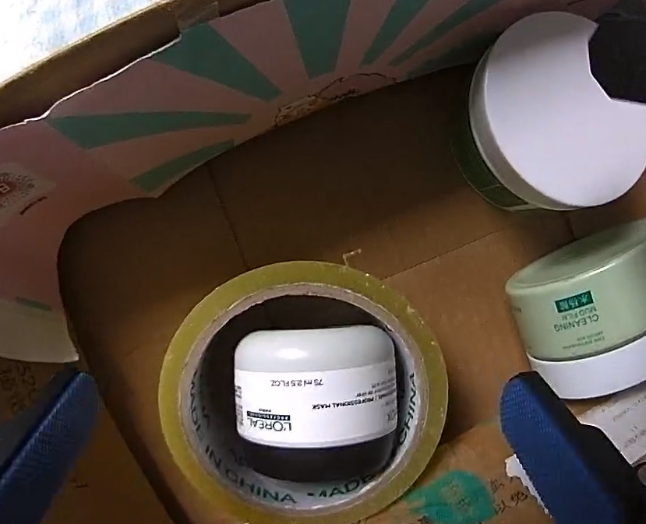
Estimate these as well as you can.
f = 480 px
Can you measure the spot at (361,54) to the spot at (164,22)? Give it in inches. Roughly is fine.
=> They're about 3 in apart.
Estimate the distance from the camera to the spot at (644,293). Give it in inches. Roughly is fine.
=> Roughly 5 in from the viewpoint.
Find the depth of the spot at (164,22). Give it in inches. Roughly is fine.
=> It's 4 in away.
